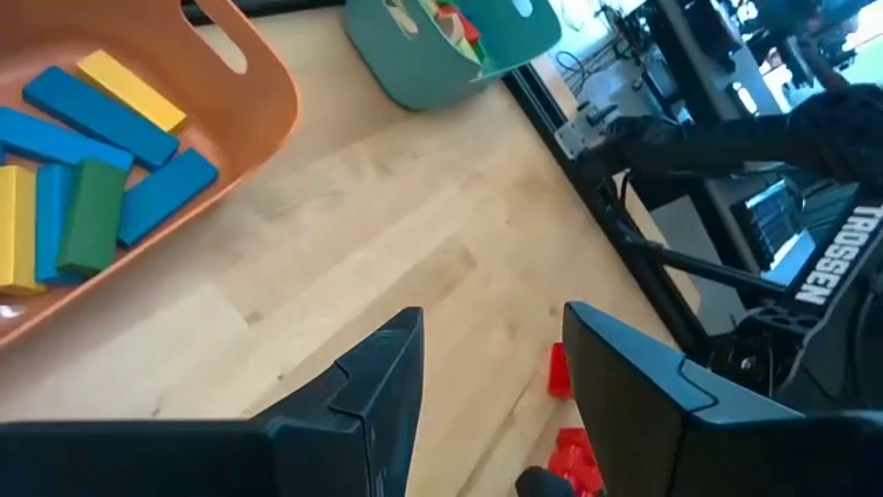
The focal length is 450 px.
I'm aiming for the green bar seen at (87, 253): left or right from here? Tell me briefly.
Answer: Easy: left.
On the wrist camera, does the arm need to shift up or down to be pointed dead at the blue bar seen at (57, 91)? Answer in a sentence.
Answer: Move up in the image.
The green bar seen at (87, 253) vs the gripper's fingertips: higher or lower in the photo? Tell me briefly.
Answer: In the photo, the green bar seen at (87, 253) appears higher than the gripper's fingertips.
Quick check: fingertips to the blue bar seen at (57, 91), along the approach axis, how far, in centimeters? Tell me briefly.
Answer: Close to 22.6 cm.
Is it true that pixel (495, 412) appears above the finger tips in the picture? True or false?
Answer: False.
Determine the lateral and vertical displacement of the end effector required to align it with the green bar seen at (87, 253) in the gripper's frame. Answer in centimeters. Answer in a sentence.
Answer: Go 22.7 cm to the left and 3.6 cm down.
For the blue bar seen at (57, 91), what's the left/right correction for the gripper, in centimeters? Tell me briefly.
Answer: Close to 27.8 cm to the left.
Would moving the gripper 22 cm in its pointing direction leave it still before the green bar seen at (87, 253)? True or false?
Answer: false
